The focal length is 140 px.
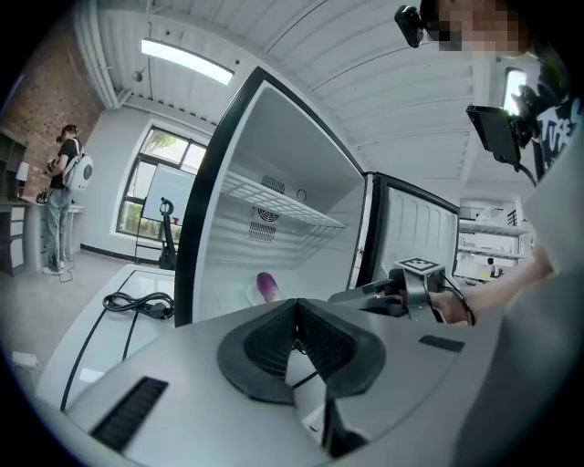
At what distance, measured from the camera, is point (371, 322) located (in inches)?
2.56

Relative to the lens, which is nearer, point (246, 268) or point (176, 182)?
point (246, 268)

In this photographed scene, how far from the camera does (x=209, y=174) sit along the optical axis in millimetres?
130

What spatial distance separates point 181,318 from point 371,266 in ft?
1.373

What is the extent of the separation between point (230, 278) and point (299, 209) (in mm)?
273

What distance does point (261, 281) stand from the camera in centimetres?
37.1

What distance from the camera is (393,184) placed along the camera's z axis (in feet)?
1.181

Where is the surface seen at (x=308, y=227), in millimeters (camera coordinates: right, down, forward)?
(58, -20, 521)

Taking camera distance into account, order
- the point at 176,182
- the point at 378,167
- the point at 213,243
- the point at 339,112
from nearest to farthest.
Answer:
the point at 213,243 → the point at 339,112 → the point at 176,182 → the point at 378,167

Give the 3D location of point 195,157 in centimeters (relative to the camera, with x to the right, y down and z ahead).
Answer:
(-216.8, -167.6, 245.6)

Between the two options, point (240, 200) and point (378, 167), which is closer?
point (240, 200)

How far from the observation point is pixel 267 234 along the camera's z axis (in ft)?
1.422

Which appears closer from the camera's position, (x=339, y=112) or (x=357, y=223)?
(x=357, y=223)

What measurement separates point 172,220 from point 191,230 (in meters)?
2.719

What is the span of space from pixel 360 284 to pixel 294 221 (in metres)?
0.301

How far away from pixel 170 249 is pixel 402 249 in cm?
195.7

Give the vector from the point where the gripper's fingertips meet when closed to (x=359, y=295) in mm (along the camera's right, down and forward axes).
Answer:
(86, 38, 67)

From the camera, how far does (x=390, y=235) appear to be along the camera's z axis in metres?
0.357

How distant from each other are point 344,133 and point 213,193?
2538mm

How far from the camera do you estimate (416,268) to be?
161 millimetres

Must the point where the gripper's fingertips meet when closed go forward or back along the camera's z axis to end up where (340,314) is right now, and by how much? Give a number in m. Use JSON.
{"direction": "back", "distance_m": 0.031}

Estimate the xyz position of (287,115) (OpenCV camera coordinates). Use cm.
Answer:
(-1.1, -22.0, 21.2)

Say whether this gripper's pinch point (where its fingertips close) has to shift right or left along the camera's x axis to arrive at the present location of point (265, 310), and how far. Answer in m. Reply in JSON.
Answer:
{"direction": "left", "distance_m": 0.028}

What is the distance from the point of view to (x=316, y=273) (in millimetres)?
464

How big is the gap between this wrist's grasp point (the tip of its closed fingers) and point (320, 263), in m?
0.362

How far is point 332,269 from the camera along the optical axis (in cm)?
42.2

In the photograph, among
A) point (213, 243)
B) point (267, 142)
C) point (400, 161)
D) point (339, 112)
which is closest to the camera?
point (267, 142)
